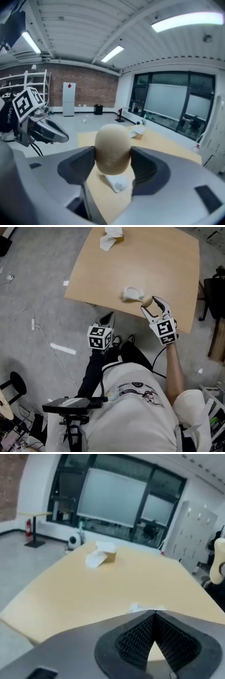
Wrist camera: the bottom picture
1. Which is further off, point [109, 500] or the soap seen at [221, 560]?
Given point [109, 500] and the soap seen at [221, 560], the farther one from the lens is point [109, 500].
2. Checking: how far is point [223, 585] from my camera right now (feet)?
Point [223, 585] sits 2.7 ft from the camera.
3. If I drew a straight line from the soap seen at [221, 560] to point [109, 500], how long would it be (feet)?
From the soap seen at [221, 560] to point [109, 500] it is 9.8 ft.
4. Which lies at the greater depth: point [133, 547] or point [133, 565]?
As for point [133, 547] and point [133, 565], the farther away is point [133, 547].
5. How much larger is the depth of point [75, 505] than that of point [179, 500] (feet)?
Relative to point [179, 500], point [75, 505] is further back by 2.2 ft.
